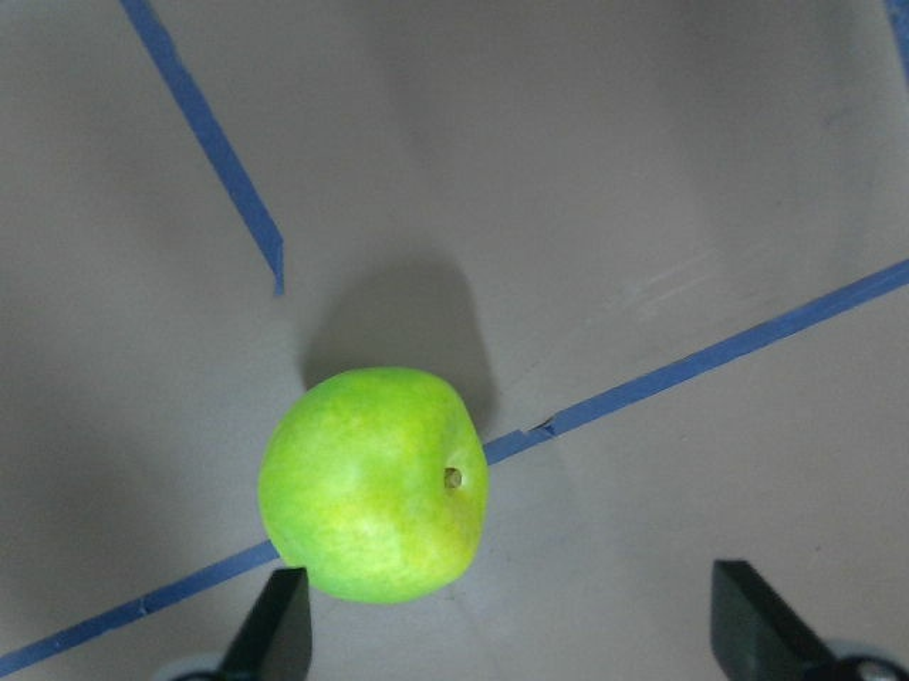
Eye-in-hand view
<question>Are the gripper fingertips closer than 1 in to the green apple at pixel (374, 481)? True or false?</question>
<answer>False</answer>
